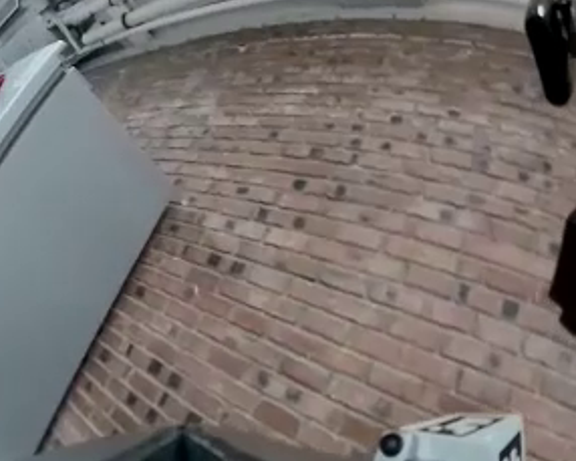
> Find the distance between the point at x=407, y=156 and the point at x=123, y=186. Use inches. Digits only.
31.1
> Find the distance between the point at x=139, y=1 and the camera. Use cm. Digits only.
143.9
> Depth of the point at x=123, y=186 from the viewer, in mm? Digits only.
746
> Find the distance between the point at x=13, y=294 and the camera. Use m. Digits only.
0.481
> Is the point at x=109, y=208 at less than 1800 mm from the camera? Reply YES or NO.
YES
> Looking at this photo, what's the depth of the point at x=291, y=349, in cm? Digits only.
69.7
